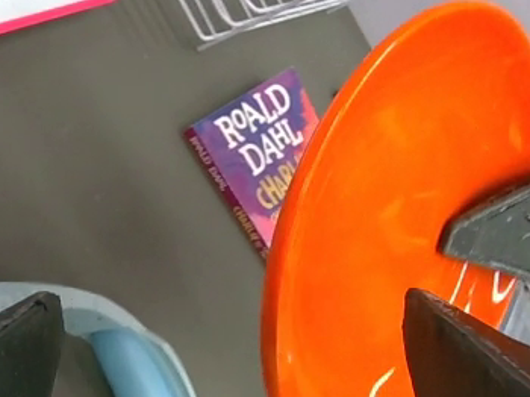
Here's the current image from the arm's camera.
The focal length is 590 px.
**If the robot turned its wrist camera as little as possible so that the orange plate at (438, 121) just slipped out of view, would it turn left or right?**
Left

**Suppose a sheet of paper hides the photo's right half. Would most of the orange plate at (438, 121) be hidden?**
Yes

